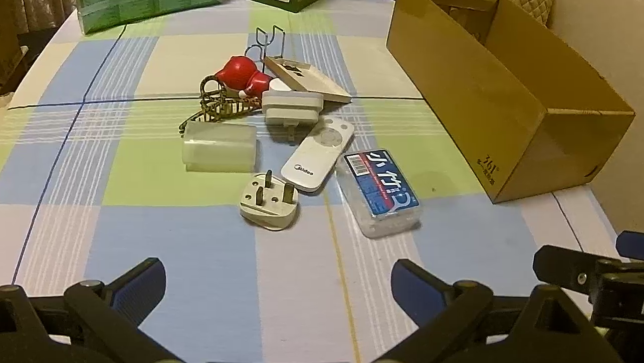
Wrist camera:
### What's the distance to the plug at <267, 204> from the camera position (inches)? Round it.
13 in

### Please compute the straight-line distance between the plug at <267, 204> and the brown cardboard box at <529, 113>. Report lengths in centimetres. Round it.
26 cm

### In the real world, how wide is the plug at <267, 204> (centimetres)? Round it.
5 cm

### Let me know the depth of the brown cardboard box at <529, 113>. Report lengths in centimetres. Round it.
29 cm

